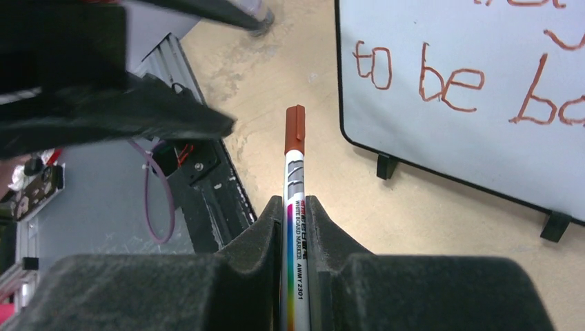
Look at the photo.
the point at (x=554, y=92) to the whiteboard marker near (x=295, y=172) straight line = 19.5 cm
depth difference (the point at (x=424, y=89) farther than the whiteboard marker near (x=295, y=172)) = 11.7 cm
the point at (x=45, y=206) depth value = 69.6 cm
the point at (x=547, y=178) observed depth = 23.9 cm
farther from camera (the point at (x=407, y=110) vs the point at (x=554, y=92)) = the point at (x=407, y=110)
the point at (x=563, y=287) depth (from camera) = 25.6 cm
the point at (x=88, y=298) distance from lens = 3.1 cm
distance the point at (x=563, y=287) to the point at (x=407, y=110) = 20.4 cm
